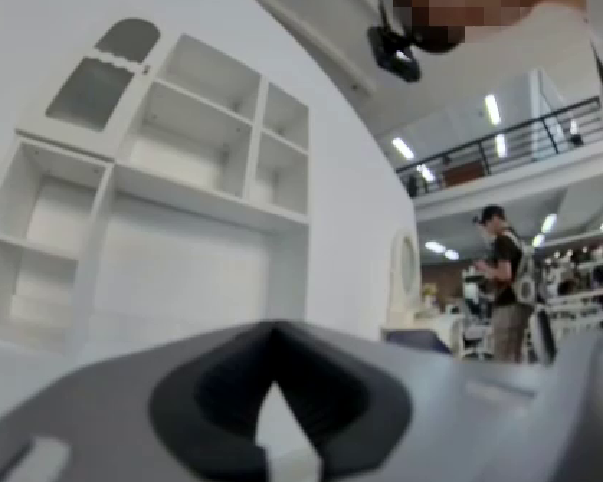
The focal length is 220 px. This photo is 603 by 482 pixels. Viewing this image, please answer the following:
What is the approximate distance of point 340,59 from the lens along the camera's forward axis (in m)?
4.082

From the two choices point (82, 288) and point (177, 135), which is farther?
point (177, 135)

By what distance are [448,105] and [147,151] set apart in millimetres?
6292

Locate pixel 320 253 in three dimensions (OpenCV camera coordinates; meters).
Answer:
(0.100, 0.070, 1.165)

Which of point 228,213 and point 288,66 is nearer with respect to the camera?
point 228,213

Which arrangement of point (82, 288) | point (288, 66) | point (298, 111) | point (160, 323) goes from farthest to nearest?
1. point (288, 66)
2. point (298, 111)
3. point (160, 323)
4. point (82, 288)

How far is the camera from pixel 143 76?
0.426m

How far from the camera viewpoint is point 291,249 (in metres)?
0.889

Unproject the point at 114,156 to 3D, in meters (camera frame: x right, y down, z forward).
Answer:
(-0.455, -0.200, 0.387)

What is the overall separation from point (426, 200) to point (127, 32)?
16.613 ft

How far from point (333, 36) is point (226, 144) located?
5.185 metres

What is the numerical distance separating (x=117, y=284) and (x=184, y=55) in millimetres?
932

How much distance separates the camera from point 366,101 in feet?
17.769

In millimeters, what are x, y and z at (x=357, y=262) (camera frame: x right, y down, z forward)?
(368, 144, 1428)

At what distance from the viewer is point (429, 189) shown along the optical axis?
4.724m

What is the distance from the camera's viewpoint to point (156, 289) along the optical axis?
640 millimetres

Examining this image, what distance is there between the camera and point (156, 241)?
65.5 cm

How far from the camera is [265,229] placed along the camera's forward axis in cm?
94.4

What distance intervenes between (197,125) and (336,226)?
92.4 centimetres

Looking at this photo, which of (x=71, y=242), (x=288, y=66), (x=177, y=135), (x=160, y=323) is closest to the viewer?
(x=71, y=242)

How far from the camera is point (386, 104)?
16.787 ft

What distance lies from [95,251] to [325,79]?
2.018 meters

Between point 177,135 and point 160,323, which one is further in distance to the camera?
point 177,135
